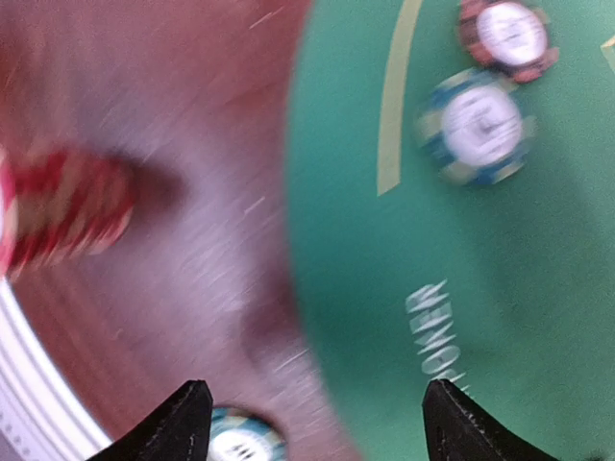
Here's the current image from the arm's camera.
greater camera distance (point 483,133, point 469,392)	Point 469,392.
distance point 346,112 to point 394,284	0.063 meters.
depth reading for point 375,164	0.110 meters.
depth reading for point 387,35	0.105 meters.
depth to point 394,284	0.114 meters.
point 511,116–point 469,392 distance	0.113 meters.
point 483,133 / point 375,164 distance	0.040 meters.
